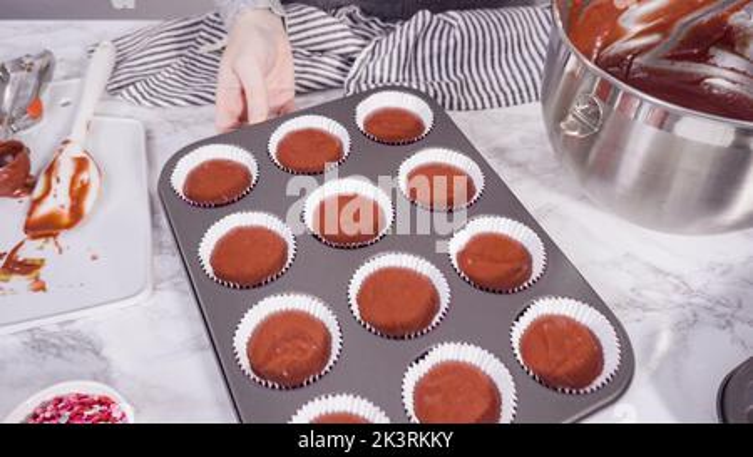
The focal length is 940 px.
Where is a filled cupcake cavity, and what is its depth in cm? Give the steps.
Location: (288, 340)
Edges: (236, 354), (338, 327)
Apparent span = √((338 - 236)² + (354 - 327)²) = 106 px
True span ≈ 7.0 cm
Depth = focal length × true span / apparent span = 940 × 7.0 / 106 = 62.1 cm
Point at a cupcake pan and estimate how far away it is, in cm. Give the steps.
Location: (340, 268)
Edges: (166, 211), (631, 362)
Apparent span = √((631 - 166)² + (362 - 211)²) = 489 px
True span ≈ 32.8 cm
Depth = focal length × true span / apparent span = 940 × 32.8 / 489 = 63.1 cm
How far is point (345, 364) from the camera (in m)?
0.603
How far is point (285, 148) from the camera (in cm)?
73.5
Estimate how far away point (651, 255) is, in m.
0.696
